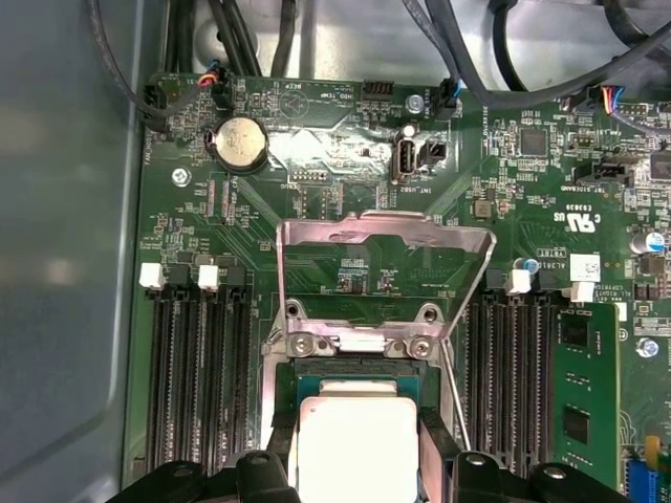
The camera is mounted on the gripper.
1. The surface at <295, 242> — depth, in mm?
Maybe 163 mm.
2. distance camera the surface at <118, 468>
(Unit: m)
It's about 0.159 m away.
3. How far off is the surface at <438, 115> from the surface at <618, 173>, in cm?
Roughly 7.7 cm.
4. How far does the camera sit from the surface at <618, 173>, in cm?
Close to 16.8 cm.
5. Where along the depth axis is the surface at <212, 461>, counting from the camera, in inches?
The surface at <212, 461> sits about 6.2 in away.
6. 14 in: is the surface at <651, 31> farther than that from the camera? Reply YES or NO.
NO
